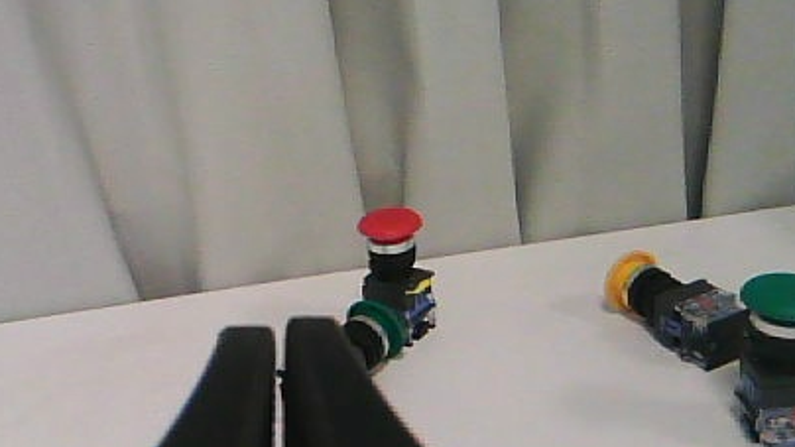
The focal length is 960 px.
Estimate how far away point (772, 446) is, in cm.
43.7
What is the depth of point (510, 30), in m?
0.645
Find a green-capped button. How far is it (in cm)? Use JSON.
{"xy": [782, 298], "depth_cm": 42.4}
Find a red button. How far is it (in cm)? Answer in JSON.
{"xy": [388, 225], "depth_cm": 56.1}
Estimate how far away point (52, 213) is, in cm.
64.8
